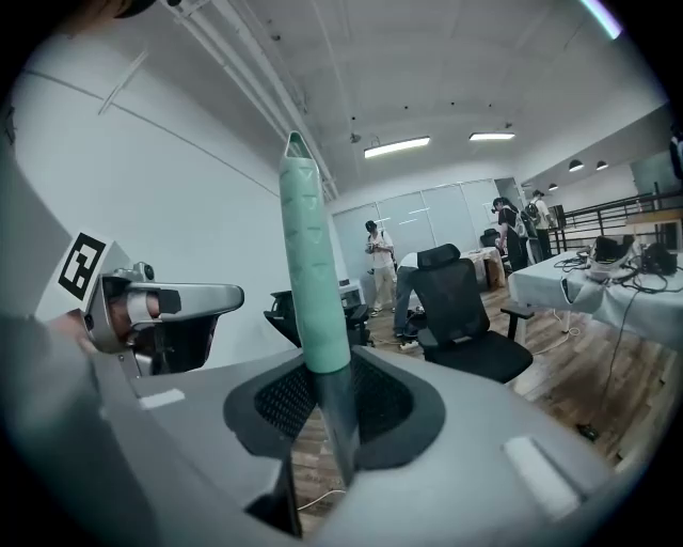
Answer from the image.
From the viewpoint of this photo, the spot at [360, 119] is 2.35 meters away.
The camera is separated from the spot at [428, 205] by 3.34 meters.
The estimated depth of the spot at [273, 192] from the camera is 1.81 meters.
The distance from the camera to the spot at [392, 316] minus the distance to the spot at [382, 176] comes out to -0.68 meters.
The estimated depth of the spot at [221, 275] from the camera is 0.90 meters.
